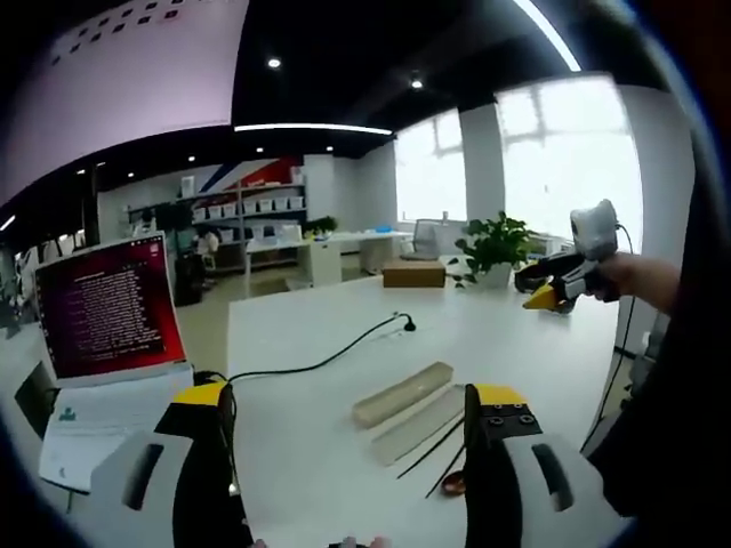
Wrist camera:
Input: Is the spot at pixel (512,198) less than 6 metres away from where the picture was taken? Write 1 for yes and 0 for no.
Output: 1
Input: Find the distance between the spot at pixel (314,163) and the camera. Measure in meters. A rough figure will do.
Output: 5.4 metres
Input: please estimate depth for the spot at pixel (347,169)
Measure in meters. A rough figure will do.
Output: 5.7 metres
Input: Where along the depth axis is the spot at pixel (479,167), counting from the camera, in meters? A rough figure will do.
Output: 2.5 metres
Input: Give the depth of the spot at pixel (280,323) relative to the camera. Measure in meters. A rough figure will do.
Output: 0.8 metres
